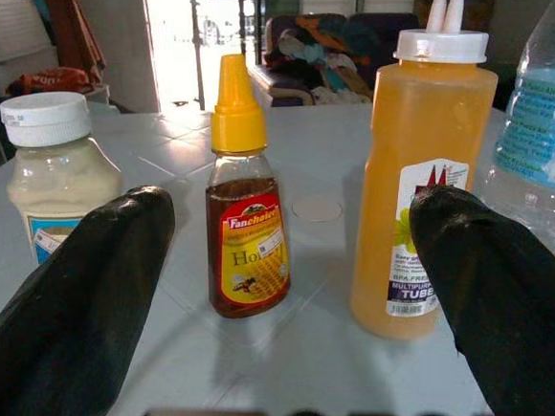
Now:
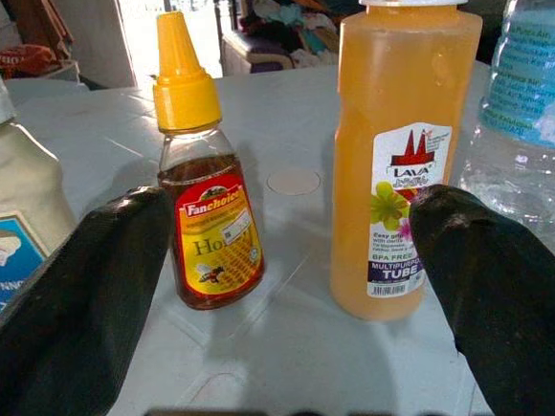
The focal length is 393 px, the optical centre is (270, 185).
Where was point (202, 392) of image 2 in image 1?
[230, 392]
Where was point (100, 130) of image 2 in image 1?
[136, 150]
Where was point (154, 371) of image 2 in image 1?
[187, 369]
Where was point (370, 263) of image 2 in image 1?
[391, 283]
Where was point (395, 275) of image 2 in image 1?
[413, 296]
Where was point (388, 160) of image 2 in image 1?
[412, 189]
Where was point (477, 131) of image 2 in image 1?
[492, 171]
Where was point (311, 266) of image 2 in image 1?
[332, 286]
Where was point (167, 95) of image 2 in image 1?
[223, 122]
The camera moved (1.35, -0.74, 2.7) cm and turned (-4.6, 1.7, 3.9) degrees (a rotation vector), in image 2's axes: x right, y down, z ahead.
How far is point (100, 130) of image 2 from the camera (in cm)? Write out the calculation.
Match in image 1: (136, 150)
Lens distortion: small
Corrected for the turn = (136, 150) rotated by (4.6, -1.7, -3.9) degrees = (118, 127)
Parallax in x = 118 - 100 = 18 px
Pixels from centre = 118 - 270 = -152 px
Depth = (focal length · move right - pixels from centre · move ahead) / parallax = (393 · 1.35 - (-152) · 2.7) / 18 = (530.55 - (-410.4)) / 18 = 940.95 / 18 = 52.3 cm
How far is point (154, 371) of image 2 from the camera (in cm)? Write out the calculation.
Match in image 1: (187, 369)
Lens distortion: small
Corrected for the turn = (187, 369) rotated by (4.6, -1.7, -3.9) degrees = (189, 338)
Parallax in x = 189 - 154 = 35 px
Pixels from centre = 189 - 270 = -81 px
Depth = (focal length · move right - pixels from centre · move ahead) / parallax = (393 · 1.35 - (-81) · 2.7) / 35 = (530.55 - (-218.7)) / 35 = 749.25 / 35 = 21.4 cm
